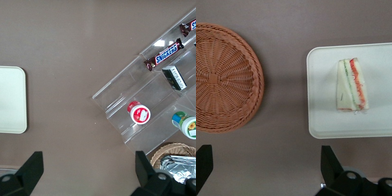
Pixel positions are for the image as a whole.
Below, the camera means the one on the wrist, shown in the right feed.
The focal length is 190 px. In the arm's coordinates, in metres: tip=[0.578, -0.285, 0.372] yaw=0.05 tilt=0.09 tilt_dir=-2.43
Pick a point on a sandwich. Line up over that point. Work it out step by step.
Sandwich: at (352, 85)
Spot straight below the gripper: (285, 79)
Error right in the image ~ 0.165 m
Error up in the image ~ -0.005 m
Image right, in the arm's axes = (cos(yaw), sin(yaw)) = (cos(0.05), sin(0.05)) = (0.999, 0.050)
Image up, in the arm's axes = (-sin(yaw), cos(yaw)) = (-0.050, 0.999)
Move = error right * image right + error up * image up = 0.165 * (0.999, 0.050) + (-0.005) * (-0.050, 0.999) = (0.165, 0.003) m
New position = tip + move = (0.578, -0.285) + (0.165, 0.003) = (0.743, -0.282) m
Distance to move = sqrt(0.165**2 + 0.003**2) = 0.165 m
Already lined up (within 0.02 m)? 0.165 >= 0.02, so no
